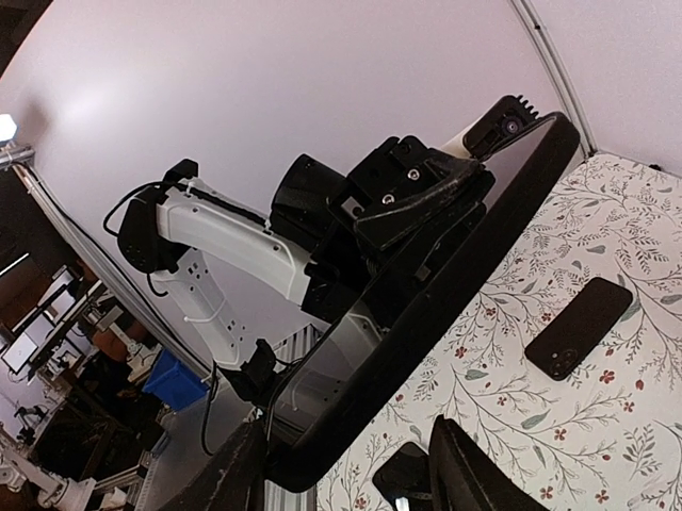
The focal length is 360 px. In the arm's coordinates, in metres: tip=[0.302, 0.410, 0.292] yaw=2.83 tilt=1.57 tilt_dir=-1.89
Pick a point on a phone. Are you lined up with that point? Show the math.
Phone: pixel (581, 325)
Going straight down, the gripper lands at: (347, 439)
Offset right in the picture ≈ 0.150 m
Offset up in the picture ≈ 0.228 m
Picture right, in the arm's axes = (cos(yaw), sin(yaw)) = (cos(2.83), sin(2.83)) = (-0.952, 0.307)
Picture up, in the arm's axes = (-sin(yaw), cos(yaw)) = (-0.307, -0.952)
Move = offset right * picture right + offset up * picture up = 0.150 * (-0.952, 0.307) + 0.228 * (-0.307, -0.952) = (-0.213, -0.171) m
New position = tip + move = (0.302, 0.410) + (-0.213, -0.171) = (0.089, 0.239) m
Length of the move = sqrt((-0.213)^2 + (-0.171)^2) = 0.273 m
Lined up (within 0.02 m)? 0.273 >= 0.02, so no
